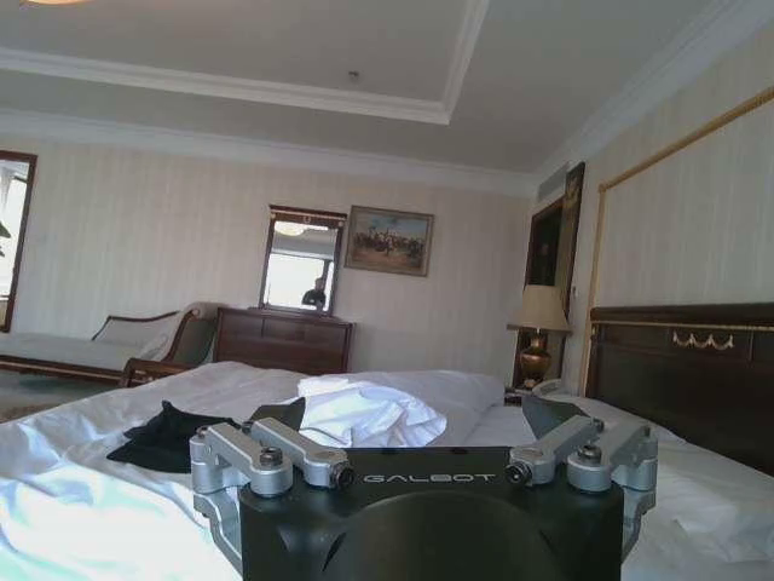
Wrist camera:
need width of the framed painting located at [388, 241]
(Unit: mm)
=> About 754 millimeters across.
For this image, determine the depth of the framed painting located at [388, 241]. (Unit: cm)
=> Somewhere near 445.3 centimeters.
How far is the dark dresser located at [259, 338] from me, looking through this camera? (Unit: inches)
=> 156.6 inches from the camera.
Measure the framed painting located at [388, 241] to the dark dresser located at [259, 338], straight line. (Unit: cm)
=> Around 145.9 centimeters, point to point.
